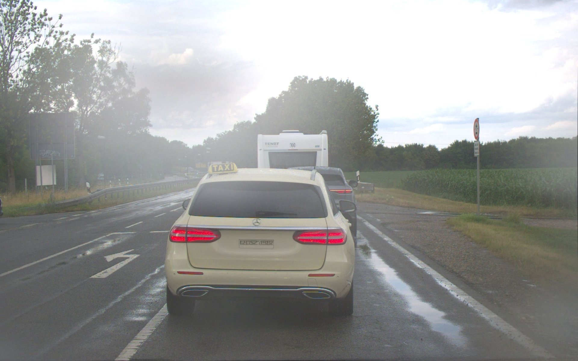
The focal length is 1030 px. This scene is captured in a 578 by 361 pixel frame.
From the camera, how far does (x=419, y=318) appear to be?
1028 centimetres

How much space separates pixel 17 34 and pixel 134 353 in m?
50.8

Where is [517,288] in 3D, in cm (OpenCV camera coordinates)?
(303, 145, 1357)

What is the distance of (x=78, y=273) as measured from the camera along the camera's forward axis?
14.6 meters

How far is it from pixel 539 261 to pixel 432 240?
547 centimetres

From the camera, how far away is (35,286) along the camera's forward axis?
517 inches

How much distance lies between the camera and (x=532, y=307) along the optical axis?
1172 centimetres

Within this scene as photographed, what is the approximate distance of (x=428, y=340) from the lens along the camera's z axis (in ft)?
29.9

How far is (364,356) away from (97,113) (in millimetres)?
63978

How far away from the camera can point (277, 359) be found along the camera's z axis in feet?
27.0

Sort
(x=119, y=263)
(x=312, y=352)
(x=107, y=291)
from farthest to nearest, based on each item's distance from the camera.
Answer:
(x=119, y=263) → (x=107, y=291) → (x=312, y=352)

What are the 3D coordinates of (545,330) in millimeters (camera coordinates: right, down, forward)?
(2461, 1458, 9836)

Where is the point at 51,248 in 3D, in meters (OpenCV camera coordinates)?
(-4.56, 1.38, 19.92)

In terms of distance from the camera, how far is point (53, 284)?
1355 centimetres

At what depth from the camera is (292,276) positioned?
916 cm

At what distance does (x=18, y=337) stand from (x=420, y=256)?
929cm

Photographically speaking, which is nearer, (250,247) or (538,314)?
(250,247)

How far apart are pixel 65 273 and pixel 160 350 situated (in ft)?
21.1

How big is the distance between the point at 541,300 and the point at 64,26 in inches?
1881

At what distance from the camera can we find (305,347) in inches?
347

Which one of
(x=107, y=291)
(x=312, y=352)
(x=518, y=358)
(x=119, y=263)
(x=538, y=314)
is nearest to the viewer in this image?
(x=518, y=358)

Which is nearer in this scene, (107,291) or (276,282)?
(276,282)

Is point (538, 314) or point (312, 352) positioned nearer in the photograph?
point (312, 352)
